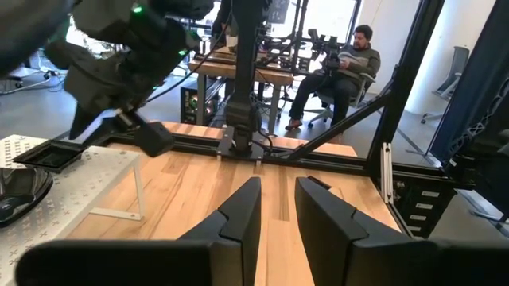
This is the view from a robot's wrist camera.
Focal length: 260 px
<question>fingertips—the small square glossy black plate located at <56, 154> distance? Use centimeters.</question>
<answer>39.7 cm.</answer>
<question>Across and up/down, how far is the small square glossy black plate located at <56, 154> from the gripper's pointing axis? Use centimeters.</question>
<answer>Left: 30.1 cm and down: 8.3 cm.</answer>
